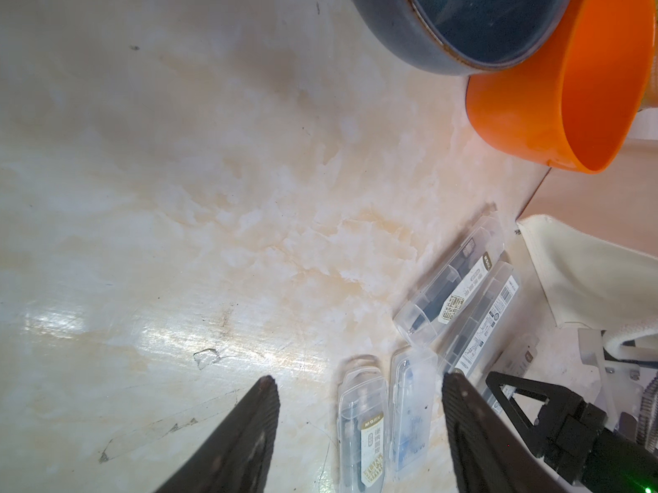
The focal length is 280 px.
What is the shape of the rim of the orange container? Round
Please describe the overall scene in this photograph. The photograph looks down on a glossy, cream-coloured marbled surface, with the black fingers of a gripper visible at the lower edge. Several clear plastic cases, some bearing white labels, lie towards the lower right. A grey-blue round container and an orange one stand at the upper right, with cream-coloured material and another black mechanical device along the right side.
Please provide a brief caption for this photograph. Robot gripper above a cluttered tabletop
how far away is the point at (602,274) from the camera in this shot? The point at (602,274) is at a depth of 9.6 in.
